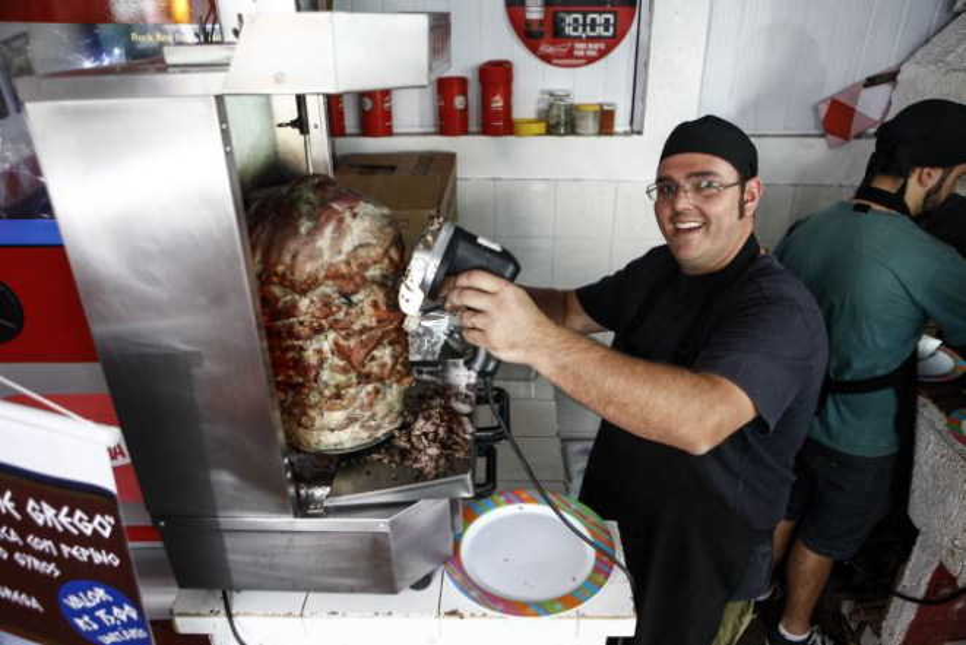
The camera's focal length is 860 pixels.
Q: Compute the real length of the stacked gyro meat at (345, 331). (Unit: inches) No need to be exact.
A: around 19 inches
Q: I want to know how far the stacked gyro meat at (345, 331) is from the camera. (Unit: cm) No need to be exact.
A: around 127 centimeters
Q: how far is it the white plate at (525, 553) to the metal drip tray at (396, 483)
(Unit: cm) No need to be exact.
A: around 26 centimeters
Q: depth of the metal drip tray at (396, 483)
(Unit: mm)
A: around 1256 millimeters
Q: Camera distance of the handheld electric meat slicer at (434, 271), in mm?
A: around 1270 millimeters
